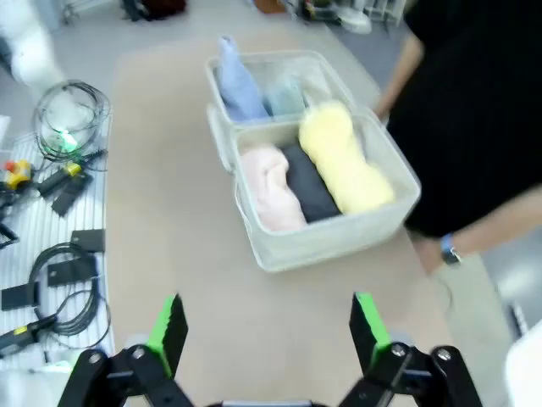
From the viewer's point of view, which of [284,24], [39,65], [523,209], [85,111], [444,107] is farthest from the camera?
[284,24]

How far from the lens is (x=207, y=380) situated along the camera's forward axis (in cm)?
44.0

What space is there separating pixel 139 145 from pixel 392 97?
0.63 m

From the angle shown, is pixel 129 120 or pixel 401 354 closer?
pixel 401 354

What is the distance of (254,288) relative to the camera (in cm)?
52.5

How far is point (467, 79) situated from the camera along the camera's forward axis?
0.41 metres

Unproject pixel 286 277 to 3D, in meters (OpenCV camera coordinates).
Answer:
(0.027, 0.120, 0.538)

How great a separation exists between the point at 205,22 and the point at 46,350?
120.64 inches

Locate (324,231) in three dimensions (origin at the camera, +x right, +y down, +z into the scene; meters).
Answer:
(0.079, 0.031, 0.450)

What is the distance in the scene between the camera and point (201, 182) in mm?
629

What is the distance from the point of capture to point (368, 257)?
0.56m

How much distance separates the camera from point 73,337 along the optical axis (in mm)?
573

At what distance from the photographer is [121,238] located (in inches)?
21.90

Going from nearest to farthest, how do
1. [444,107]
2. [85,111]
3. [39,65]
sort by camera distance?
[444,107] → [39,65] → [85,111]

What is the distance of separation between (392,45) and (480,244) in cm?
287.9

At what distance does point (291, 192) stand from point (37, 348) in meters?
0.69

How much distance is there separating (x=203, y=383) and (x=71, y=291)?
431mm

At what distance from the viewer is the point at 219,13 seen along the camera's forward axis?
9.022 feet

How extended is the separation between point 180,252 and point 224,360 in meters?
0.21

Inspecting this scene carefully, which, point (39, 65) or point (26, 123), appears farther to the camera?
point (26, 123)

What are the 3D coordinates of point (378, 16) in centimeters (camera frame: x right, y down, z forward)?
(124.1, -225.6, 294.0)

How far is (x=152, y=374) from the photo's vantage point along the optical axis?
82mm

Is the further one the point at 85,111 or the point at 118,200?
the point at 85,111
